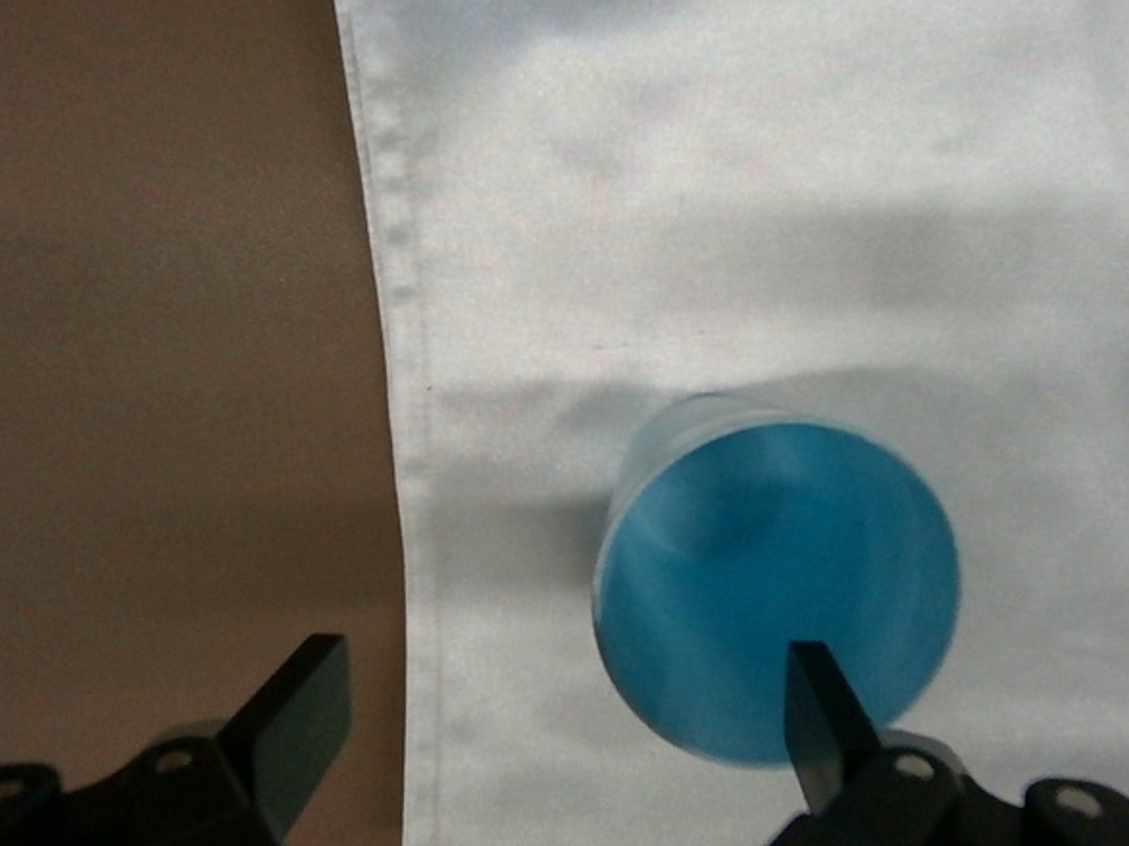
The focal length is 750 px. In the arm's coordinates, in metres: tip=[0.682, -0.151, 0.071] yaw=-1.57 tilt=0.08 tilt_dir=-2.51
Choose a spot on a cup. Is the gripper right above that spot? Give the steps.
Cup: pixel (766, 529)
Where the gripper would land: (572, 557)
Offset right in the image ~ 0.060 m
Offset up in the image ~ 0.009 m
Image right, in the arm's axes = (cos(yaw), sin(yaw)) = (cos(-1.57), sin(-1.57)) = (0.001, -1.000)
Image up, in the arm's axes = (-sin(yaw), cos(yaw)) = (1.000, 0.001)
Move = offset right * image right + offset up * image up = 0.060 * (0.001, -1.000) + 0.009 * (1.000, 0.001) = (0.009, -0.060) m
New position = tip + move = (0.682, -0.151) + (0.009, -0.060) = (0.691, -0.211) m
Length of the move = sqrt(0.009**2 + (-0.060)**2) = 0.061 m
Lined up (within 0.02 m)? 0.061 >= 0.02, so no
